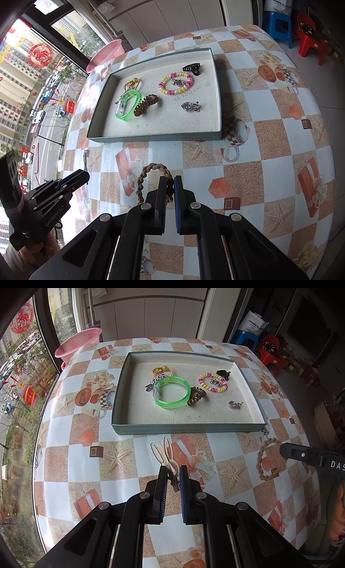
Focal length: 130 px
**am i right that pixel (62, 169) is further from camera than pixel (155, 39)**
No.

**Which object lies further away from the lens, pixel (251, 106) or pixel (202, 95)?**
Pixel (202, 95).

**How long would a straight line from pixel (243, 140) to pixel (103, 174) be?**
Approximately 11.4 in.

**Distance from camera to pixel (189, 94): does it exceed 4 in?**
Yes.

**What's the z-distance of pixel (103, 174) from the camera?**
Approximately 10.6 in.

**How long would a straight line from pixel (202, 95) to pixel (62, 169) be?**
Approximately 18.1 in.

